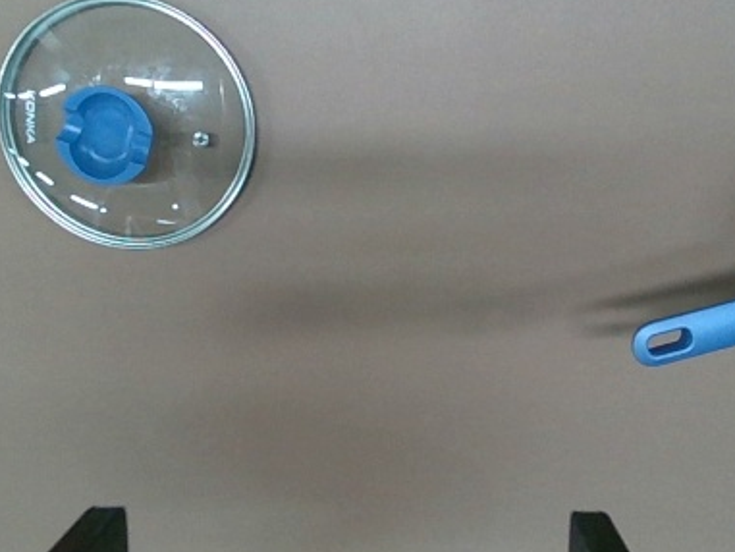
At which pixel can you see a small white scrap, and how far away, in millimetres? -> small white scrap not visible
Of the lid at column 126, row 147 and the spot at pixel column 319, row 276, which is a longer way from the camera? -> the spot at pixel column 319, row 276
